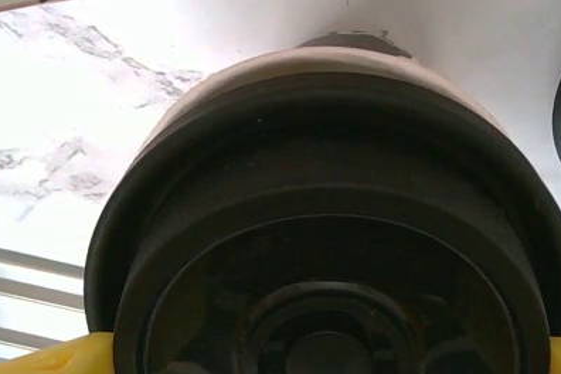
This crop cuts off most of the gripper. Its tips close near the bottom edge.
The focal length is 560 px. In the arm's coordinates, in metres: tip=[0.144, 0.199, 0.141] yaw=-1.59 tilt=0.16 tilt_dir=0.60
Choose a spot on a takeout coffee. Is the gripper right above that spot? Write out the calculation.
Takeout coffee: pixel (333, 275)
Spot straight below the gripper: (328, 363)
Offset right in the picture: about 0.002 m
Offset up in the picture: about 0.021 m
Picture right, in the arm's axes = (cos(yaw), sin(yaw)) = (cos(-1.59), sin(-1.59)) = (-0.019, -1.000)
Picture up, in the arm's axes = (-sin(yaw), cos(yaw)) = (1.000, -0.019)
Move = offset right * picture right + offset up * picture up = 0.002 * (-0.019, -1.000) + 0.021 * (1.000, -0.019) = (0.021, -0.002) m
Goal = tip + move = (0.144, 0.199) + (0.021, -0.002) = (0.165, 0.197) m
Length of the move = sqrt(0.021^2 + (-0.002)^2) = 0.021 m
Lined up (within 0.02 m)? 0.021 >= 0.02, so no
